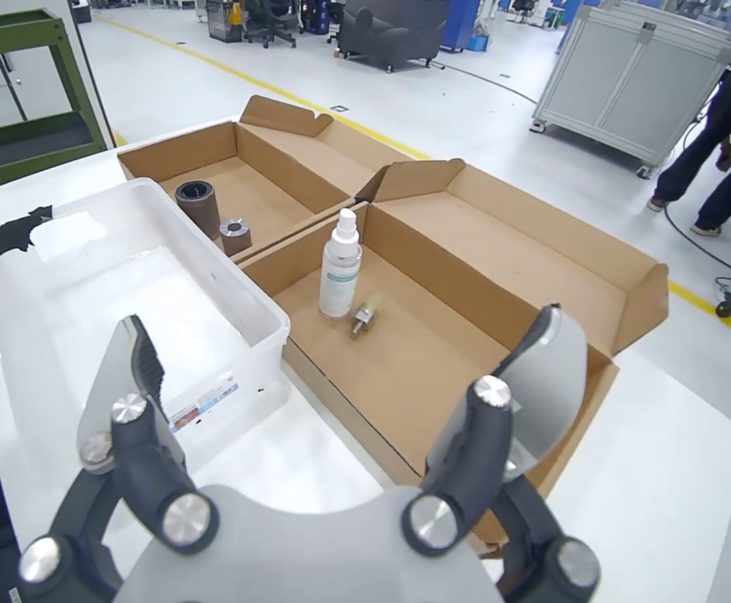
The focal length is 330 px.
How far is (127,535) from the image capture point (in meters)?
0.232

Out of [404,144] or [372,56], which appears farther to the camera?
[372,56]

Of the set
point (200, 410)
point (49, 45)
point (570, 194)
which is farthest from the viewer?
point (570, 194)

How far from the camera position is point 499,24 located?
5152mm

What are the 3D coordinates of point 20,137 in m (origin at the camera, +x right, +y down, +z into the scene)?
(-1.140, -0.548, 0.881)

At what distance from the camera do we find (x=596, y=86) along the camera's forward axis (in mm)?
2081

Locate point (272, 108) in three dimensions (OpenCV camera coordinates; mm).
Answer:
(-179, -368, 590)

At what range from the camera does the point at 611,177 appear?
7.120ft

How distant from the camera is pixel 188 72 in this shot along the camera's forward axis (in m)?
2.572

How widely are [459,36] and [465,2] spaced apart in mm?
316

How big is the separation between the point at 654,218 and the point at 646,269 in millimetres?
1916

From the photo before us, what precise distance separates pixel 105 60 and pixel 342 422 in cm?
407.9

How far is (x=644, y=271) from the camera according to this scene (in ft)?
1.551

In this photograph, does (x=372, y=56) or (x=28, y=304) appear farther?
(x=372, y=56)

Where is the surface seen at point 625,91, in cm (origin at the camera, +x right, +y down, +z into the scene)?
(157.5, -126.7, 200.6)

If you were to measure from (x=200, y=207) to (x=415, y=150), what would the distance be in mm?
1917

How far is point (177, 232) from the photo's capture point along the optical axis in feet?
1.208

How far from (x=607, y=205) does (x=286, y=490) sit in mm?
2277

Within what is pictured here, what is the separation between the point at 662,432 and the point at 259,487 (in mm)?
427

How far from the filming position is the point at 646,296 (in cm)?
40.9

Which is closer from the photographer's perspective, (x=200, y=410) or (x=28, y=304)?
(x=200, y=410)

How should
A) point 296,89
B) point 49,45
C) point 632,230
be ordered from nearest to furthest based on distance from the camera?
point 49,45 → point 632,230 → point 296,89

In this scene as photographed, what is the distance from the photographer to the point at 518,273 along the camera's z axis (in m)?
0.406
